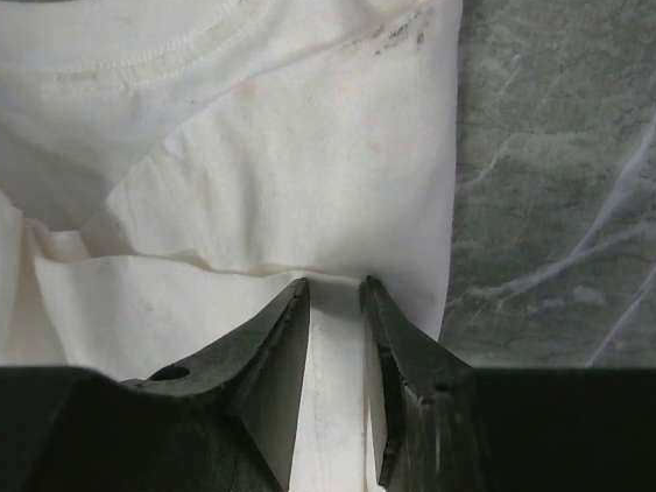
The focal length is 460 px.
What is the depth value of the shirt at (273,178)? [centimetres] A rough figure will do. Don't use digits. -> Fourteen centimetres.
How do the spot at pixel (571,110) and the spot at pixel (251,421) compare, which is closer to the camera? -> The spot at pixel (251,421).
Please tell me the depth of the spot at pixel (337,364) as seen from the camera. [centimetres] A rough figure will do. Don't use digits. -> Sixteen centimetres.
